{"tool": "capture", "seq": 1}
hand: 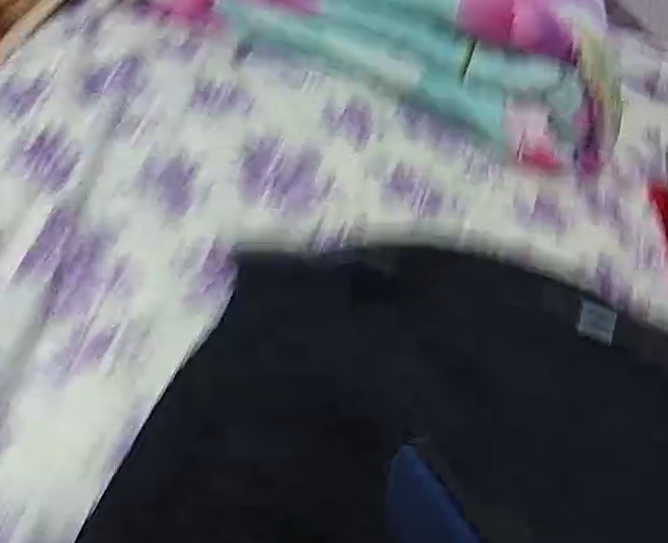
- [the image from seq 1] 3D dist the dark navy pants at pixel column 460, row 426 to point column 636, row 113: 20.0 inches.
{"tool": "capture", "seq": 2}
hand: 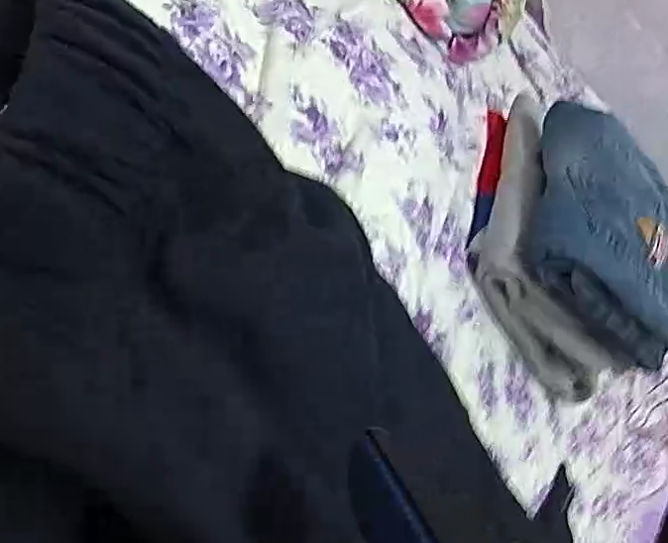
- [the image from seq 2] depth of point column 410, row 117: 16.0 inches.
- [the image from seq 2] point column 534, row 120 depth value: 22.0 inches.
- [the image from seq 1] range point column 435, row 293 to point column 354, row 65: 8.7 inches.
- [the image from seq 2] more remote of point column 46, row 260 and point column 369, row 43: Point column 369, row 43.
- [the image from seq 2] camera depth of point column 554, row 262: 17.1 inches.
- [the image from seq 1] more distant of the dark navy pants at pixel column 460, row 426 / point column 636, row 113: Point column 636, row 113.
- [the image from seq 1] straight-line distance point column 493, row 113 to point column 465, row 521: 16.0 inches.
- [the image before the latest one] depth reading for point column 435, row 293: 12.9 inches.
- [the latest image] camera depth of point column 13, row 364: 4.3 inches.
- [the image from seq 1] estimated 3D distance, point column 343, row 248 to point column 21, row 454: 7.8 inches.
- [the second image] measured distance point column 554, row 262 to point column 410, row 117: 5.9 inches.
